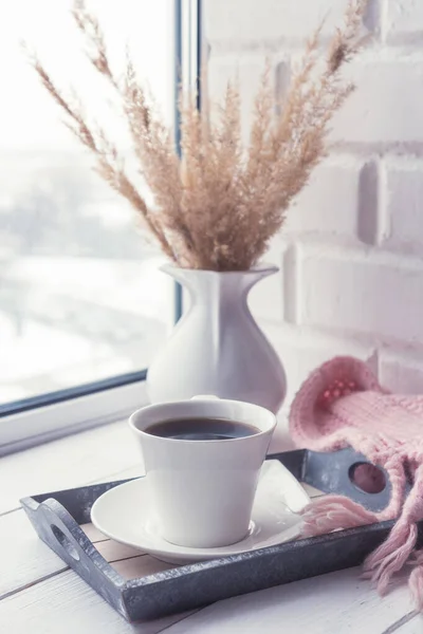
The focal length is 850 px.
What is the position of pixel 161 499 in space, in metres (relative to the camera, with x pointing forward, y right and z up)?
(0.58, -0.03, -0.13)

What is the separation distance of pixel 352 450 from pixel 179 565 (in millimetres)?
189

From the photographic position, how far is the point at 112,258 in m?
1.05

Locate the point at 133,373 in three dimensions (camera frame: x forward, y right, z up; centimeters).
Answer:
(100, -9, -7)

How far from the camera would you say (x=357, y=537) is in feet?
1.88

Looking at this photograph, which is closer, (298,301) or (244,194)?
(244,194)

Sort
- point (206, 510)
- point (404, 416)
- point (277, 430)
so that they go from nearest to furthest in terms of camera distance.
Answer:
point (206, 510)
point (404, 416)
point (277, 430)

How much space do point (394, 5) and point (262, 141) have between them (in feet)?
0.59

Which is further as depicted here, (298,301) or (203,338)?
(298,301)

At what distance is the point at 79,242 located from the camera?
1.00m

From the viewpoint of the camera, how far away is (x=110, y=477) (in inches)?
30.0

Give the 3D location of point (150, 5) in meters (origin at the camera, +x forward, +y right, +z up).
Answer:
(1.01, -0.07, 0.37)

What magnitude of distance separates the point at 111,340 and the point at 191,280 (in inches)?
11.4

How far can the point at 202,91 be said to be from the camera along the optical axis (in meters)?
0.89

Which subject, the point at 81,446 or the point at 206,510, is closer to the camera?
the point at 206,510

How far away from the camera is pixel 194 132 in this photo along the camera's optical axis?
79 centimetres

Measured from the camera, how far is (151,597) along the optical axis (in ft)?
1.67

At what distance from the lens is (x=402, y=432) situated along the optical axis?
27.6 inches

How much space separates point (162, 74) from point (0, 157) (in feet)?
0.84

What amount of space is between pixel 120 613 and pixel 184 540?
0.24ft

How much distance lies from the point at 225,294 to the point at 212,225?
0.07 m

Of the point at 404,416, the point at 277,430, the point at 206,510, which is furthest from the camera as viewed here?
the point at 277,430

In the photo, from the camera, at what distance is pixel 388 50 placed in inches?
32.2
